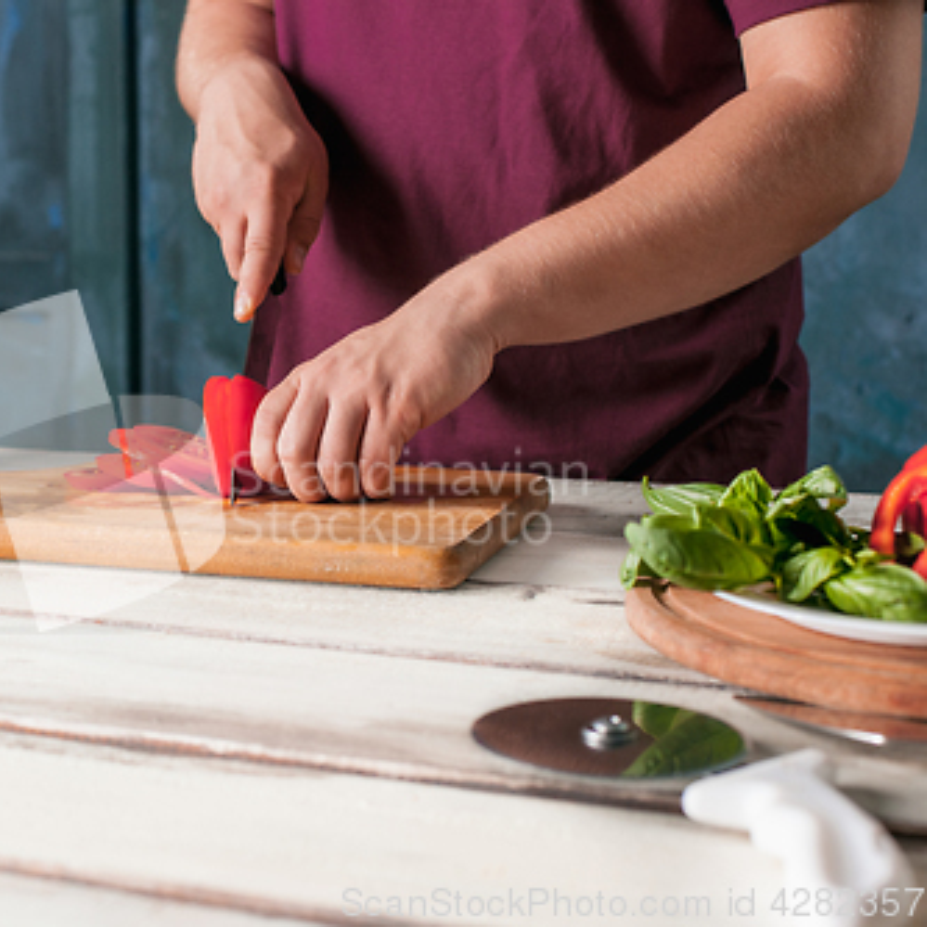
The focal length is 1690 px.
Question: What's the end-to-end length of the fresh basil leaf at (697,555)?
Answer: 73 mm

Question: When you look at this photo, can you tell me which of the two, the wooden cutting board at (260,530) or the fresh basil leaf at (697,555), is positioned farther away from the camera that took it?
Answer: the wooden cutting board

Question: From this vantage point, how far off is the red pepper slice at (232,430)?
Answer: 1133 mm

